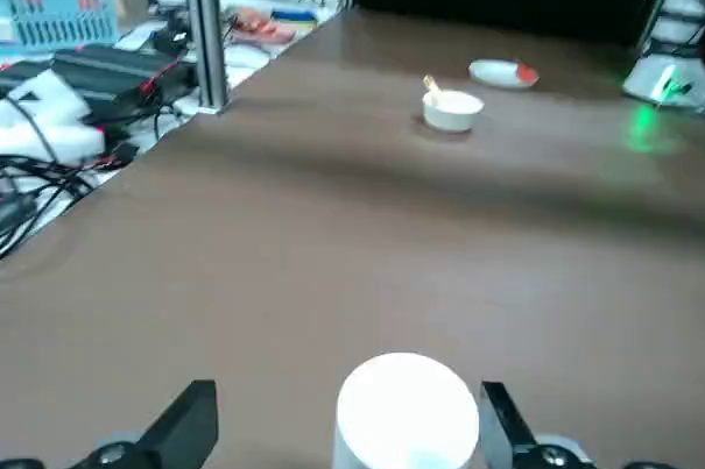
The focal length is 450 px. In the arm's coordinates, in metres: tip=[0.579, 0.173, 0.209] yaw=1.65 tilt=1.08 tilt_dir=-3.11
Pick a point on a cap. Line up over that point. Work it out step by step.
Cap: at (407, 421)
Going straight down, the gripper lands at: (348, 434)
Error right in the picture ~ 0.024 m
Error up in the picture ~ 0.006 m
Picture right, in the arm's axes = (cos(yaw), sin(yaw)) = (cos(1.65), sin(1.65)) = (-0.079, 0.997)
Picture up, in the arm's axes = (-sin(yaw), cos(yaw)) = (-0.997, -0.079)
Move = error right * picture right + error up * picture up = 0.024 * (-0.079, 0.997) + 0.006 * (-0.997, -0.079) = (-0.008, 0.023) m
Target = tip + move = (0.579, 0.173) + (-0.008, 0.023) = (0.571, 0.196) m
Length of the move = sqrt((-0.008)**2 + 0.023**2) = 0.024 m
Lined up to begin with (within 0.02 m)? 0.024 >= 0.02, so no
